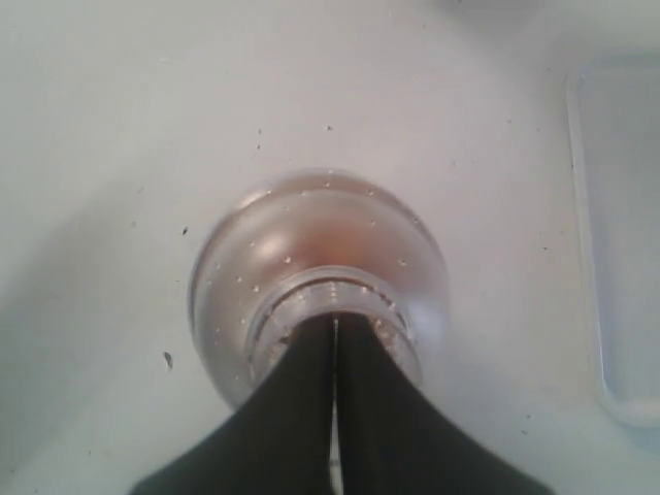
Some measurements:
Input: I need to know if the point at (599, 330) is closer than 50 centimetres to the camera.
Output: yes
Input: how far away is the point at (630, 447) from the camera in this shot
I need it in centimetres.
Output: ~31 centimetres
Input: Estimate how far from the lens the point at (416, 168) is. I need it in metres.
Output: ~0.33 metres
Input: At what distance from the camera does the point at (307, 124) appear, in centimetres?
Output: ~34 centimetres
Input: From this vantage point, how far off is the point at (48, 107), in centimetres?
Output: ~34 centimetres
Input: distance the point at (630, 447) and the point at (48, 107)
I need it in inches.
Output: ~17 inches
